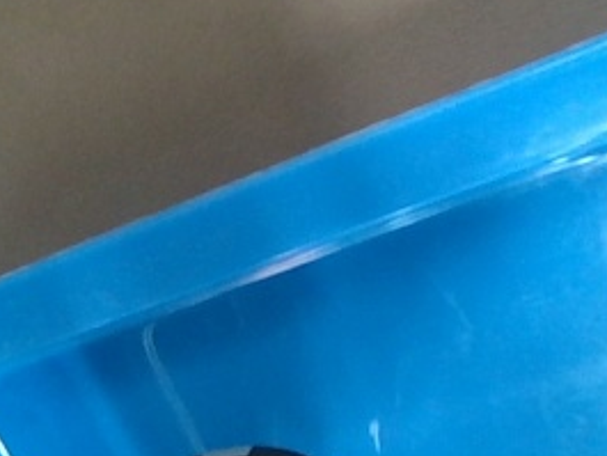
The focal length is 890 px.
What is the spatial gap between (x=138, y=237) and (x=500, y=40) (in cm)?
7.1

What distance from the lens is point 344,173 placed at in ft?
0.440

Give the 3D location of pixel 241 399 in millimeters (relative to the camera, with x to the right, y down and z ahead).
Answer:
(-13, 36, 186)

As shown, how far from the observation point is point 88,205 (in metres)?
0.179

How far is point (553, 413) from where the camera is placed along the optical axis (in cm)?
17.6

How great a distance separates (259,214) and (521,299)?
60 millimetres

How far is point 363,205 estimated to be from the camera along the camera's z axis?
135 mm

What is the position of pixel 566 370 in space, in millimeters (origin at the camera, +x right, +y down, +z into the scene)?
(52, 28, 173)

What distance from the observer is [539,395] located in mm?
176

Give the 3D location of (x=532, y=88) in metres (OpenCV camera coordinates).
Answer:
(0.032, -0.019, 0.127)

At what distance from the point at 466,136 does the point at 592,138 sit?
18 mm

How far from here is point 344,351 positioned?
178 mm

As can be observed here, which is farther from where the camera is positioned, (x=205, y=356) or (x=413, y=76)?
(x=205, y=356)

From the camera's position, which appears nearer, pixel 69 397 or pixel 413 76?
pixel 413 76

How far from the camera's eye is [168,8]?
0.540 feet

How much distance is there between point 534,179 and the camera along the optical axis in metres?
0.162

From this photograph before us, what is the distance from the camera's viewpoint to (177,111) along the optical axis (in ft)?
0.559

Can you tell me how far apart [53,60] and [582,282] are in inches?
4.26
